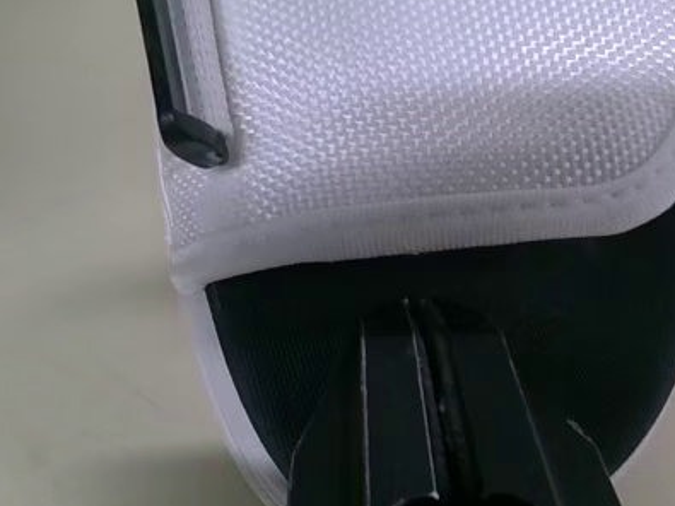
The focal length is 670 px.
Along the viewing direction, how far away is the spot at [359, 262]? (in cm) Answer: 10.1 cm
For this image, determine the depth of the black sole at [631, 323]. (in cm) Answer: 10.1 cm
How far do you reckon the black sole at [631, 323] is from the spot at [359, 262]? (in cm) Answer: 4.3 cm
How far does the spot at [646, 115] lie from the point of view of this shot? (in cm) Answer: 9.0 cm
Please estimate how far the spot at [424, 161] lies from the spot at [600, 351]. (in cm) Answer: 4.1 cm
Taking depth into account, what's the distance between the spot at [646, 115] and the spot at [45, 428]? (in cm) Answer: 10.3 cm
Which is further into the scene, the spot at [308, 476] or the spot at [50, 496]? Answer: The spot at [50, 496]
